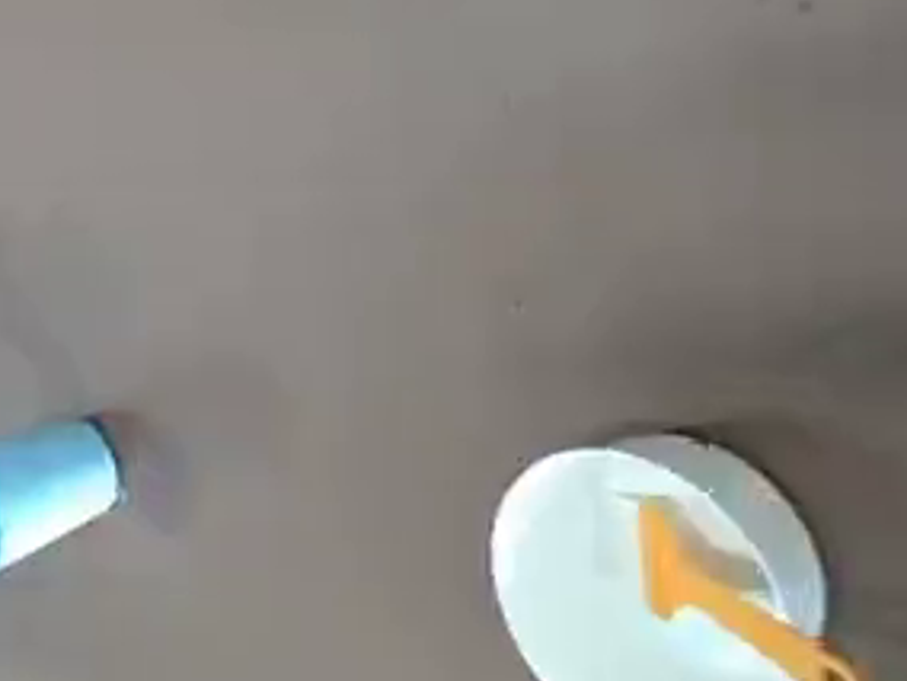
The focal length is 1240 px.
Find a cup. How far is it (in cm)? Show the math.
Location: (14, 497)
Opposite edges: (18, 436), (39, 549)
Size in pixels = sqrt((39 - 18)**2 + (549 - 436)**2) = 115 px
Physical size ~ 6.5 cm
Distance from the camera = focal length * physical size / size in pixels = 1240 * 6.5 / 115 = 70.1 cm
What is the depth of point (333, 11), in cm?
49.8
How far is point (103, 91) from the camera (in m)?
0.625
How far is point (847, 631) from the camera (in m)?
0.423
